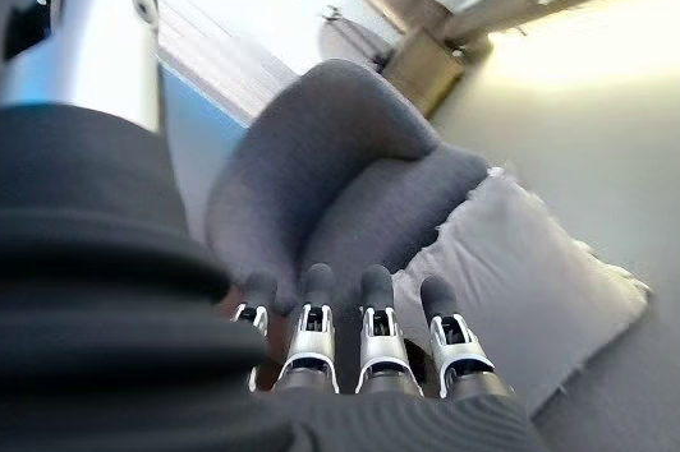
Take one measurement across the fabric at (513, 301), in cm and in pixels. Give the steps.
Real size ≈ 34.8 cm
Edges: (437, 239), (585, 361)
Apparent size = √((585 - 437)² + (361 - 239)²) = 192 px
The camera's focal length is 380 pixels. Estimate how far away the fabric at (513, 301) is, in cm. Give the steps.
Depth = focal length · real size / apparent size = 380 · 34.8 / 192 = 68.9 cm
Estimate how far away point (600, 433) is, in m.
0.63
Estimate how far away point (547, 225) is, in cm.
65.7
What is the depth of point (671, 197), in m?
0.77
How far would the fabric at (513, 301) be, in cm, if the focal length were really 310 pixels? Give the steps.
Depth = focal length · real size / apparent size = 310 · 34.8 / 192 = 56.2 cm
